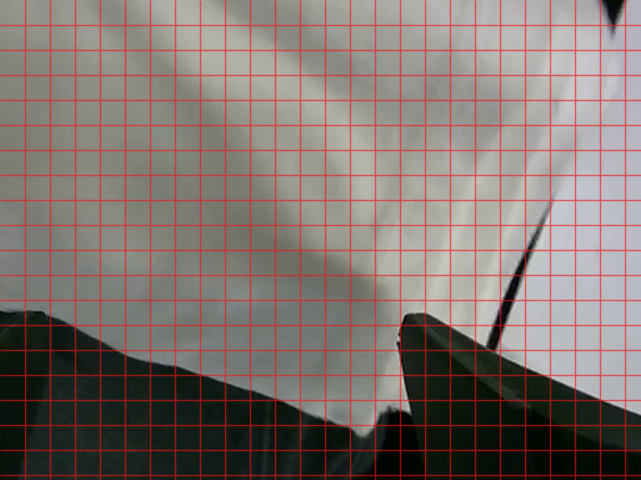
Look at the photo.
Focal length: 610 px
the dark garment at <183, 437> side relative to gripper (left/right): Left.
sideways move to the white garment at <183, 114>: Left by 0.011 m.
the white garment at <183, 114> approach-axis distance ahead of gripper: 0.053 m.
